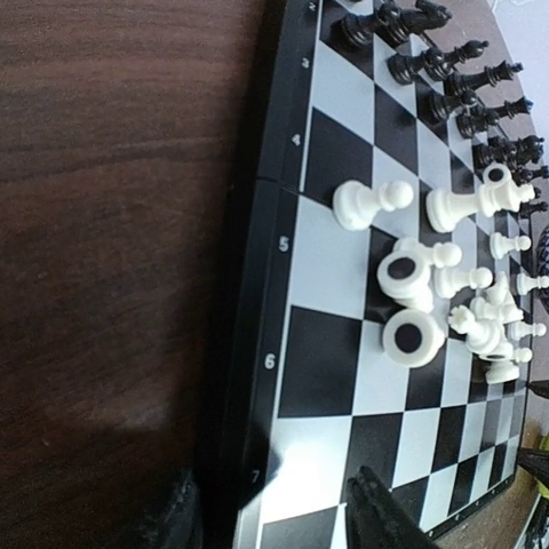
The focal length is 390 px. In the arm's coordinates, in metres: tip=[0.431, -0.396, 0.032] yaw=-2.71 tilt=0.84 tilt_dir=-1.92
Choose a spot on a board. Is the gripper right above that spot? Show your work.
Board: pixel (310, 403)
Where the gripper would land: (264, 480)
Offset right in the picture ≈ 0.016 m
Offset up in the picture ≈ 0.021 m
Picture right, in the arm's axes = (cos(yaw), sin(yaw)) = (cos(-2.71), sin(-2.71)) = (-0.908, -0.418)
Picture up, in the arm's axes = (-sin(yaw), cos(yaw)) = (0.418, -0.908)
Move = offset right · picture right + offset up · picture up = 0.016 · (-0.908, -0.418) + 0.021 · (0.418, -0.908) = (-0.006, -0.026) m
Target = tip + move = (0.431, -0.396) + (-0.006, -0.026) = (0.425, -0.422) m
Length of the move = √((-0.006)² + (-0.026)²) = 0.027 m
Lined up (within 0.02 m)? 0.027 ≥ 0.02, so no
